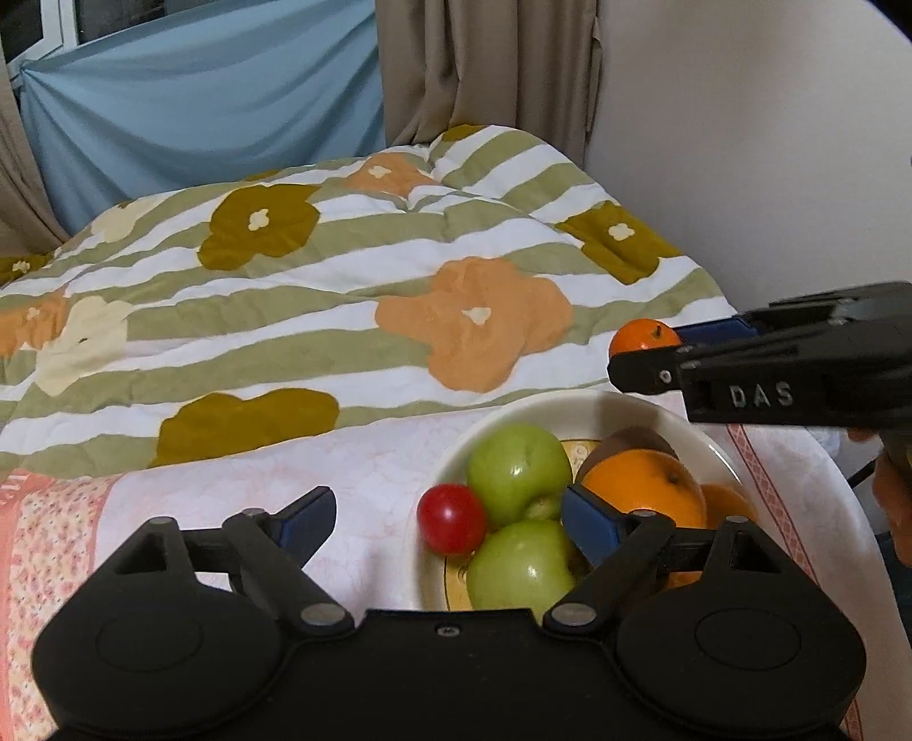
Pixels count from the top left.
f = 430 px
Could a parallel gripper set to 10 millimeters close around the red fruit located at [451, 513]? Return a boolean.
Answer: False
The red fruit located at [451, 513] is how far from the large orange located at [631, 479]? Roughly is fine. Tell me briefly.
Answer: Roughly 77 millimeters in a straight line.
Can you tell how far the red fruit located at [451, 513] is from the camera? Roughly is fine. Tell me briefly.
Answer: Depth: 177 millimeters.
